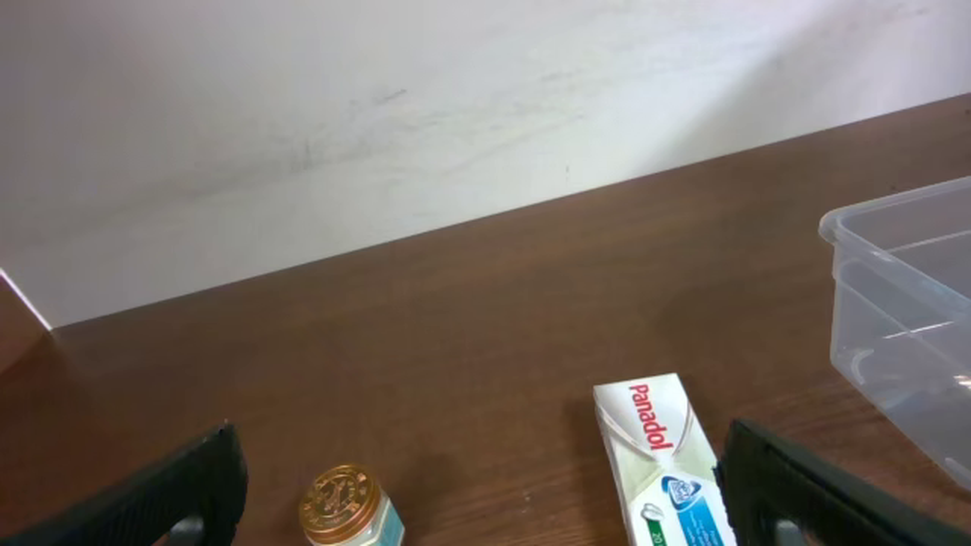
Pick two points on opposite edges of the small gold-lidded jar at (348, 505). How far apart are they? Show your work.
Actual span ≈ 4.4 cm
Opposite edges: (301, 505), (390, 505)
Span in pixels = 390 - 301 = 89 px
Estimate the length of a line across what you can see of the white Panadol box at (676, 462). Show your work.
Actual span ≈ 4.9 cm
Opposite edges: (615, 478), (712, 453)
Span in pixels = √((712 - 615)² + (478 - 453)²) = 100 px
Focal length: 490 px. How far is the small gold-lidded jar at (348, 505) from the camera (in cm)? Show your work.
Depth = focal length · actual span / span in pixels = 490 · 4.4 / 89 = 24.2 cm
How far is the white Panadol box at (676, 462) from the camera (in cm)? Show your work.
Depth = focal length · actual span / span in pixels = 490 · 4.9 / 100 = 24.0 cm
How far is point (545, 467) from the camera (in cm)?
29.1
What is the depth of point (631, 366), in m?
0.347
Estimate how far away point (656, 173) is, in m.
0.629
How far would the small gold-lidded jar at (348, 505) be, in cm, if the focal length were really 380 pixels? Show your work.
Depth = focal length · actual span / span in pixels = 380 · 4.4 / 89 = 18.8 cm
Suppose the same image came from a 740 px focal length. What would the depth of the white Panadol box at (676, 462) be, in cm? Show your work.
Depth = focal length · actual span / span in pixels = 740 · 4.9 / 100 = 36.3 cm
